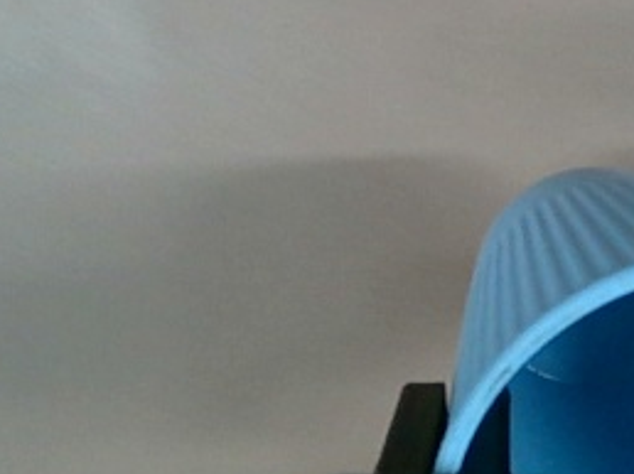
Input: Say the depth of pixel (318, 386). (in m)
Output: 0.295 m.
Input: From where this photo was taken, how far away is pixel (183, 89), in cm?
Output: 28.1 cm.
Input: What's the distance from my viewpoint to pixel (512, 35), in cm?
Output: 26.6 cm.
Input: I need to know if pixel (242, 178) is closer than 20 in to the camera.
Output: Yes.
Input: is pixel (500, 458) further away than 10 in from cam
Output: No.
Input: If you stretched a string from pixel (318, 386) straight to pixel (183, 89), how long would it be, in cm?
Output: 9.6 cm.
